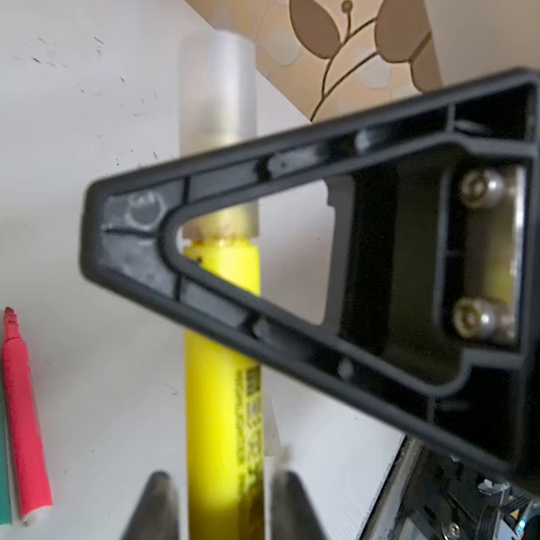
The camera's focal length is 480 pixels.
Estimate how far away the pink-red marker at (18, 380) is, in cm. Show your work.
True size ≈ 11.3 cm
Edge pixels: (8, 308), (37, 510)
Size in pixels = √((37 − 8)² + (510 − 308)²) = 204 px
Distance from the camera = focal length × true size ÷ size in pixels = 480 × 11.3 ÷ 204 = 26.6 cm
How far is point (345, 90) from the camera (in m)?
0.705
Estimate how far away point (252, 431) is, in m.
0.089
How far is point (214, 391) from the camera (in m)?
0.088
